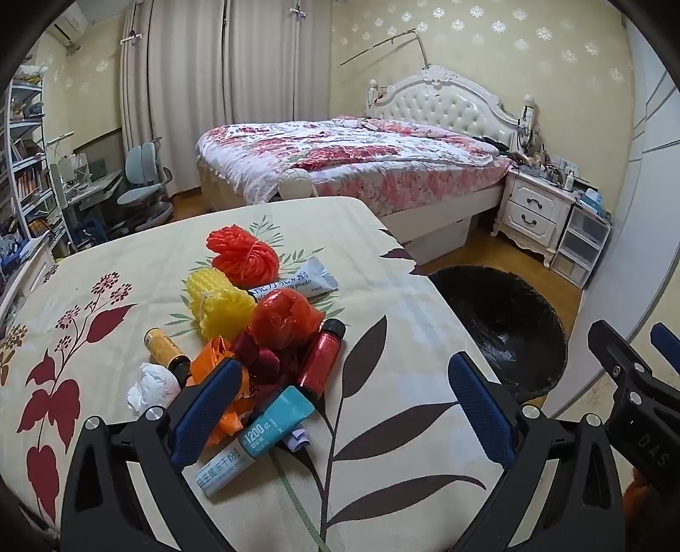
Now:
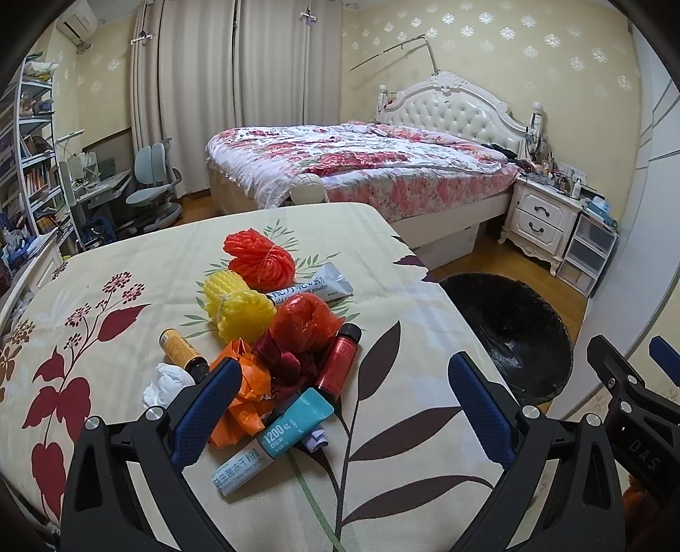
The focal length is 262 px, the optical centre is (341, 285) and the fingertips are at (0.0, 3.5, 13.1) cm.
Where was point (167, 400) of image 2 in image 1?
[152, 400]
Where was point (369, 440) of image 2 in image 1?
[354, 439]
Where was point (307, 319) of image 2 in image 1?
[286, 315]
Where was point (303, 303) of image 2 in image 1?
[281, 299]
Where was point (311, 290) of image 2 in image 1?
[293, 286]
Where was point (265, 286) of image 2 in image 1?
[248, 283]
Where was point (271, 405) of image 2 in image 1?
[251, 404]
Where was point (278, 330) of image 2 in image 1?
[256, 327]
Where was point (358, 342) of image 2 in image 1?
[343, 338]
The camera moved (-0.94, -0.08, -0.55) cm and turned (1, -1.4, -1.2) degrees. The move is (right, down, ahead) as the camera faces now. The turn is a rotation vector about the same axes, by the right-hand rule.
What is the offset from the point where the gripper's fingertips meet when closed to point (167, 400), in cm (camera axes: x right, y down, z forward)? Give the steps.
Match in image 1: (152, 400)
Lens distortion: too large to triangulate
Depth ~ 13.2 cm
Right of the camera ~ -11.5 cm
Down from the camera ~ 7.6 cm
Offset = (right, down, depth) - fingertips = (-11.5, 7.6, 13.2) - (0.0, 3.5, 13.1) = (-11.5, 4.1, 0.1) cm
Between the fingers? no
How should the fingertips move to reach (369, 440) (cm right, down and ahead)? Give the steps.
Match in image 1: (354, 439)
Lens distortion: too large to triangulate
Depth ~ 15.8 cm
Right of the camera ~ 2.0 cm
Down from the camera ~ 10.7 cm
Offset = (right, down, depth) - fingertips = (2.0, 10.7, 15.8) - (0.0, 3.5, 13.1) = (2.0, 7.2, 2.7) cm
Between the fingers? no
